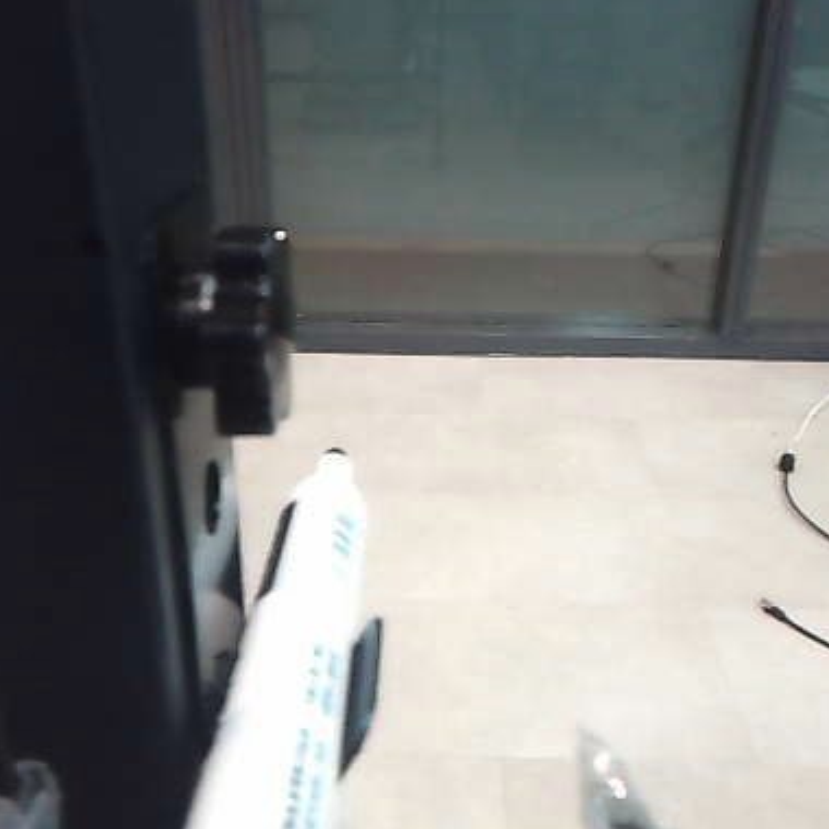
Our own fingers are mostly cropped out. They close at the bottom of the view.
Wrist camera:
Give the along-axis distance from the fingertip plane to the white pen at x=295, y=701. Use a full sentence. The approach-axis offset between the TCP and the white pen at x=295, y=701 is 1.7 centimetres.
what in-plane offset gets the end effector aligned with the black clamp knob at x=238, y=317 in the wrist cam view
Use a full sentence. To center the black clamp knob at x=238, y=317 on the tool axis, the gripper moves 0.8 centimetres to the left and 4.0 centimetres up.
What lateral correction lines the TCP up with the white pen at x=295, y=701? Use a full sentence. In the left-right direction, the white pen at x=295, y=701 is displaced from the claw by 0.5 centimetres to the left.
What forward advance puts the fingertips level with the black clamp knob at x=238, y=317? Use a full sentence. Measured along the approach axis, the fingertips are short of the black clamp knob at x=238, y=317 by 2.3 centimetres.
